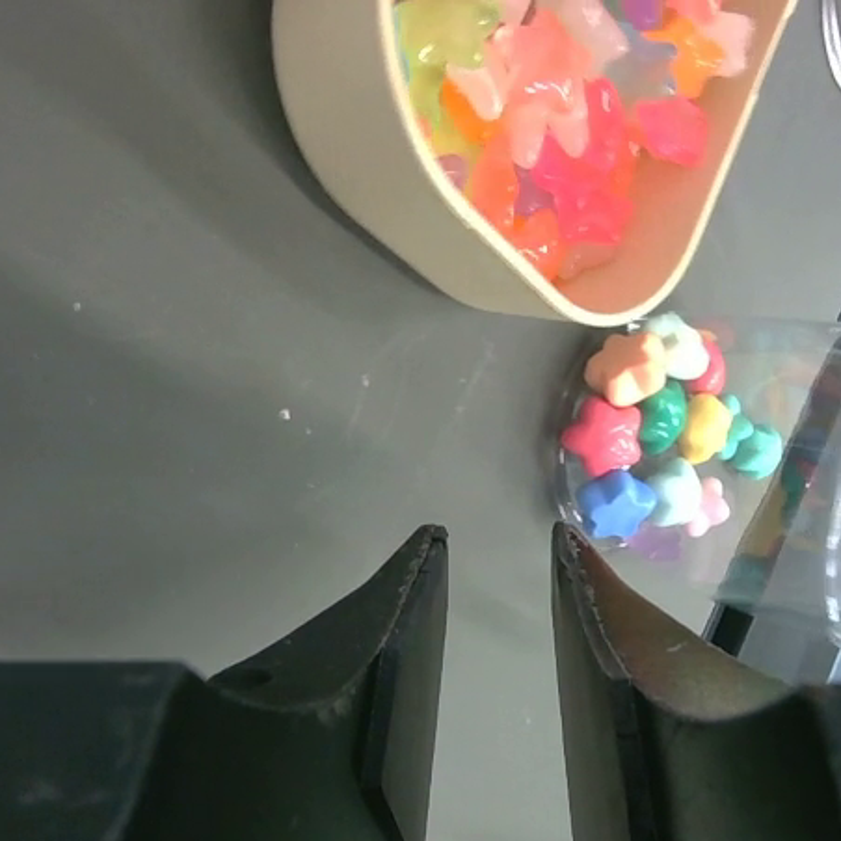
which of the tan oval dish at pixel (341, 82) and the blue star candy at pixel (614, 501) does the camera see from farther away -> It would be the blue star candy.
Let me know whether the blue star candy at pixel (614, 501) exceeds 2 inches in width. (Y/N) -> N
